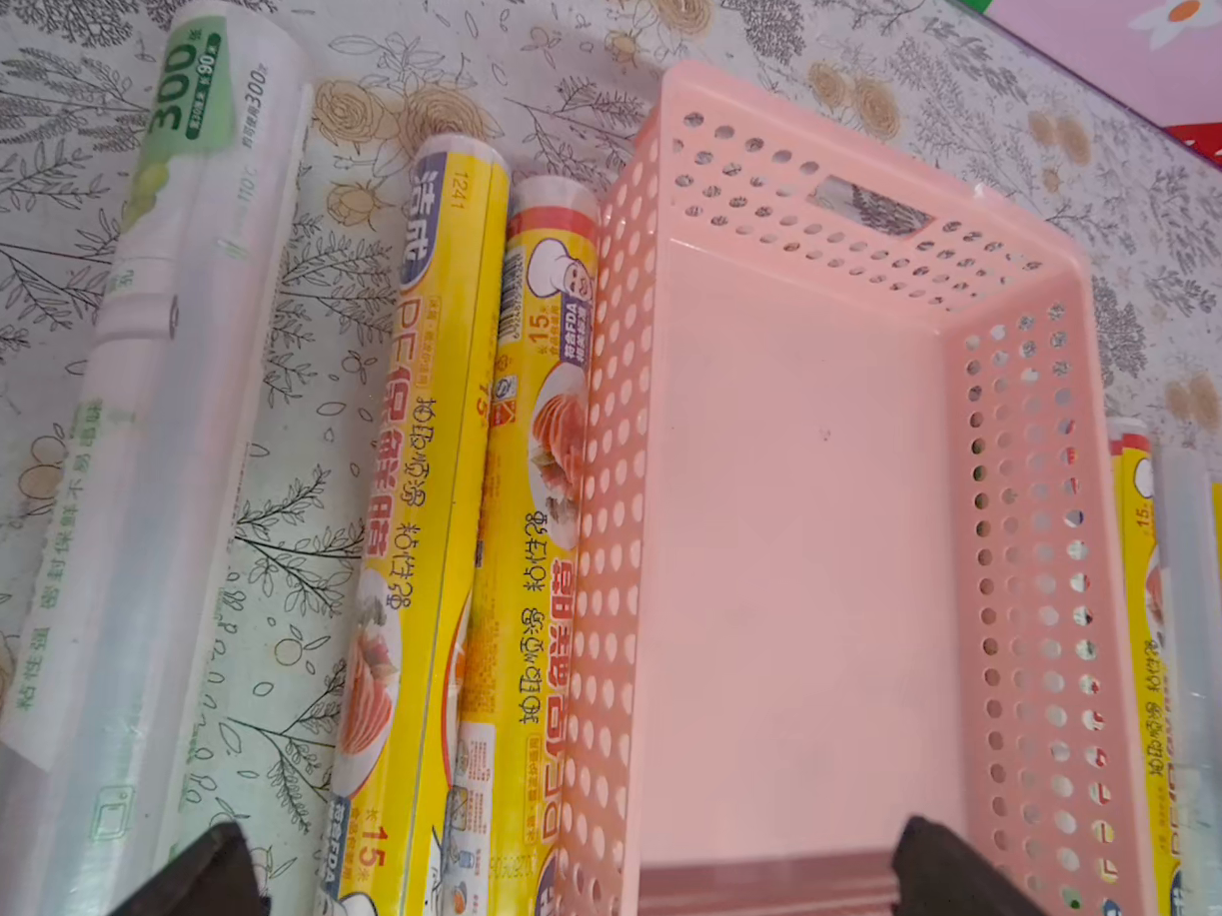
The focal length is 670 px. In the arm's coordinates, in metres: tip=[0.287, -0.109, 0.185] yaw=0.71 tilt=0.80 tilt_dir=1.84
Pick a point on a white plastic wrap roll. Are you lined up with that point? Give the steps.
White plastic wrap roll: at (148, 426)
Where the gripper would land, going straight down: (421, 730)
Gap right in the picture ≈ -0.084 m
Gap up in the picture ≈ 0.082 m
Picture right, in the arm's axes = (cos(yaw), sin(yaw)) = (cos(0.71), sin(0.71)) = (0.758, 0.652)
Picture up, in the arm's axes = (-sin(yaw), cos(yaw)) = (-0.652, 0.758)
Move = gap right × picture right + gap up × picture up = -0.084 × (0.758, 0.652) + 0.082 × (-0.652, 0.758) = (-0.117, 0.007) m
Goal = tip + move = (0.287, -0.109) + (-0.117, 0.007) = (0.170, -0.102) m
Length of the move = √((-0.117)² + 0.007²) = 0.117 m
Lined up (within 0.02 m)? 0.117 ≥ 0.02, so no
